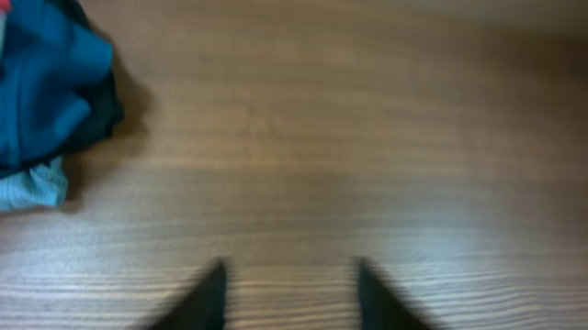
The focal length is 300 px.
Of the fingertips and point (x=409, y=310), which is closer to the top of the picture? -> The fingertips
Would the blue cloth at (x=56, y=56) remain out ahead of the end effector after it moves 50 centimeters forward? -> No
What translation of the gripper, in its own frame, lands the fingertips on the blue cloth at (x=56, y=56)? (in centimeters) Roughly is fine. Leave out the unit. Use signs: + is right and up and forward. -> [-22, 4, 22]
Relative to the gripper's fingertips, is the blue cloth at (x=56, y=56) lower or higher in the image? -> Higher
